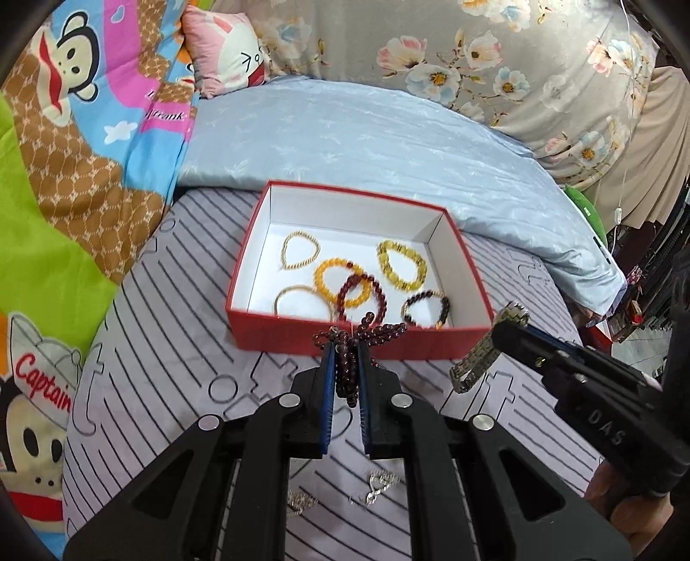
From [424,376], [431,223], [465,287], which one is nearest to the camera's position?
[424,376]

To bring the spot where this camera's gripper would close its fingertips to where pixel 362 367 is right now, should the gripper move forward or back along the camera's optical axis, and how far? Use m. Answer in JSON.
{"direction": "back", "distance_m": 0.031}

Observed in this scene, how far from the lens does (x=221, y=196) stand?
349 millimetres

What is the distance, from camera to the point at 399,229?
0.350 m

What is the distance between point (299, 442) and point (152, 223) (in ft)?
1.212

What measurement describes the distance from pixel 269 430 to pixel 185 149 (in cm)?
46.1

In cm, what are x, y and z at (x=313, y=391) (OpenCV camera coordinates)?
(-1.1, 3.8, 8.6)

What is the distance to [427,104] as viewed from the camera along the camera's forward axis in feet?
2.811

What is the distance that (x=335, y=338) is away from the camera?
0.426 feet

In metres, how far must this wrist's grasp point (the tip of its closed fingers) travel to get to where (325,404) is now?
0.052

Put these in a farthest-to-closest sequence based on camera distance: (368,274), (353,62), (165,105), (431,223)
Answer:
(353,62) → (165,105) → (431,223) → (368,274)

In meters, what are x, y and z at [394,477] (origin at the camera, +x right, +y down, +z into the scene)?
(0.041, 0.163, 0.172)

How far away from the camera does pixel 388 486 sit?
167mm

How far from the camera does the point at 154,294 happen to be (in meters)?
0.228

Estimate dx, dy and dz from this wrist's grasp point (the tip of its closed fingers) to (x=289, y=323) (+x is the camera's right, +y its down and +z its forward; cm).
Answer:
(-3.9, -0.5, 5.1)

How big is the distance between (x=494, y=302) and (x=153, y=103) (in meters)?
0.720

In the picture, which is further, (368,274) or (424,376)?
(368,274)

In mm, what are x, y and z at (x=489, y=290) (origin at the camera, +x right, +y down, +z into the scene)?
(203, 14, 333)

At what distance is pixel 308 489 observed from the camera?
15.7 cm

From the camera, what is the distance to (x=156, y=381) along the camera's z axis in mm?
178

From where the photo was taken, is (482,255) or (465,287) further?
(482,255)

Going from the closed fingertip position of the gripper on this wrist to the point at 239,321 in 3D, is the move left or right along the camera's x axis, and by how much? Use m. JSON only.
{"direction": "left", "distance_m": 0.076}

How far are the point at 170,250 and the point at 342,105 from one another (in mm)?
648

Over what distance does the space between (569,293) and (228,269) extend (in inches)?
26.94

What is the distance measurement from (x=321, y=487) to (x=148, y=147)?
1.655ft

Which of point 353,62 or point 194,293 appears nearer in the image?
point 194,293

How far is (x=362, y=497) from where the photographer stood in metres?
0.159
